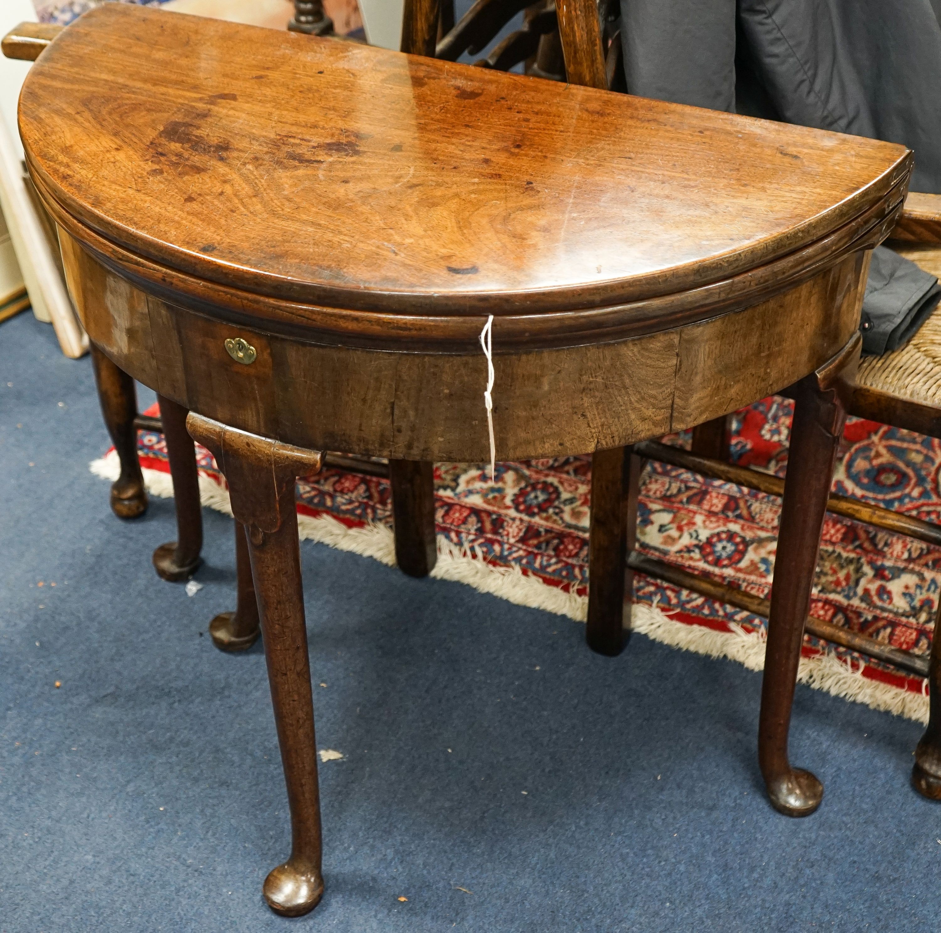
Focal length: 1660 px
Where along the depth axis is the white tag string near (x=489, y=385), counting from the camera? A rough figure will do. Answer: 132 centimeters
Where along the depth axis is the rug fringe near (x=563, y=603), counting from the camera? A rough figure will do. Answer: 211 centimeters
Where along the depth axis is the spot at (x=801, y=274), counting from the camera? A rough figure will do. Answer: 136 centimeters
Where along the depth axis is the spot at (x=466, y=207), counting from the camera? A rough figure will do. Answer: 138 centimeters
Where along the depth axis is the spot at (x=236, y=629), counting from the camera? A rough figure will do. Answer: 202 centimeters
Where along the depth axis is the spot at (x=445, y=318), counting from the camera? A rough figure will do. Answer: 129 centimeters
